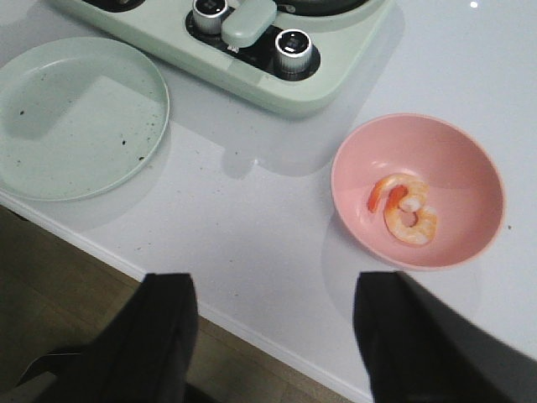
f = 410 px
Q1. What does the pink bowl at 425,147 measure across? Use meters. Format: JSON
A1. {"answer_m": 0.132}

